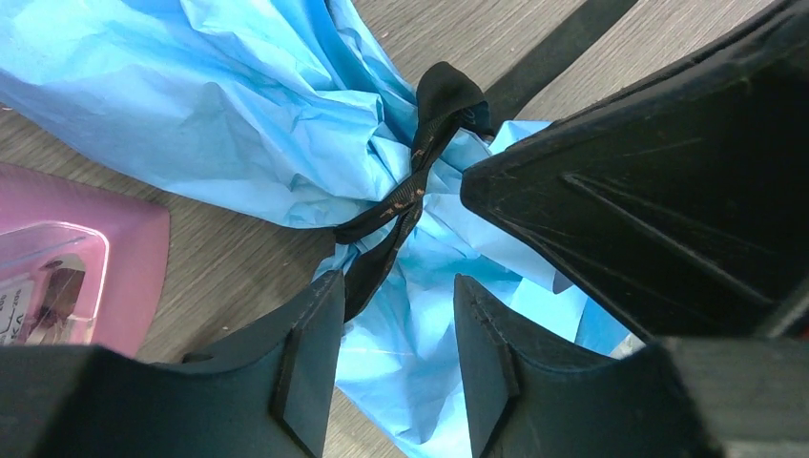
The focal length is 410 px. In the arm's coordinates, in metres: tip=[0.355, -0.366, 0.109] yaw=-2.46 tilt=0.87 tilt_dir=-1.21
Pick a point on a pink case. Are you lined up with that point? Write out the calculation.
Pink case: at (82, 234)
Where the gripper would land if lowered straight down: (382, 274)
Gap right in the image ~ -0.101 m
Gap up in the image ~ 0.019 m
Image right, in the arm's axes = (cos(yaw), sin(yaw)) = (cos(-2.46), sin(-2.46)) = (-0.777, -0.630)
Image up, in the arm's axes = (-sin(yaw), cos(yaw)) = (0.630, -0.777)
Move = gap right * image right + gap up * image up = -0.101 * (-0.777, -0.630) + 0.019 * (0.630, -0.777) = (0.090, 0.049) m
Target = tip + move = (0.355, -0.366) + (0.090, 0.049) = (0.445, -0.317) m
Length of the move = sqrt(0.090**2 + 0.049**2) = 0.102 m
Lined up (within 0.02 m)? 0.102 >= 0.02, so no
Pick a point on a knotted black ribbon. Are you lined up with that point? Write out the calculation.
Knotted black ribbon: at (453, 107)
Where the gripper would land if lowered straight down: (382, 274)
Gap right in the image ~ 0.019 m
Gap up in the image ~ 0.062 m
Image right, in the arm's axes = (cos(yaw), sin(yaw)) = (cos(-2.46), sin(-2.46)) = (-0.777, -0.630)
Image up, in the arm's axes = (-sin(yaw), cos(yaw)) = (0.630, -0.777)
Move = gap right * image right + gap up * image up = 0.019 * (-0.777, -0.630) + 0.062 * (0.630, -0.777) = (0.024, -0.060) m
Target = tip + move = (0.355, -0.366) + (0.024, -0.060) = (0.379, -0.426) m
Length of the move = sqrt(0.024**2 + (-0.060)**2) = 0.065 m
Lined up (within 0.02 m)? 0.065 >= 0.02, so no
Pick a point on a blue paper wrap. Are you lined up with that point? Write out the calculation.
Blue paper wrap: at (237, 99)
Where the gripper would land if lowered straight down: (382, 274)
Gap right in the image ~ -0.053 m
Gap up in the image ~ 0.062 m
Image right, in the arm's axes = (cos(yaw), sin(yaw)) = (cos(-2.46), sin(-2.46)) = (-0.777, -0.630)
Image up, in the arm's axes = (-sin(yaw), cos(yaw)) = (0.630, -0.777)
Move = gap right * image right + gap up * image up = -0.053 * (-0.777, -0.630) + 0.062 * (0.630, -0.777) = (0.080, -0.015) m
Target = tip + move = (0.355, -0.366) + (0.080, -0.015) = (0.435, -0.381) m
Length of the move = sqrt(0.080**2 + (-0.015)**2) = 0.081 m
Lined up (within 0.02 m)? 0.081 >= 0.02, so no
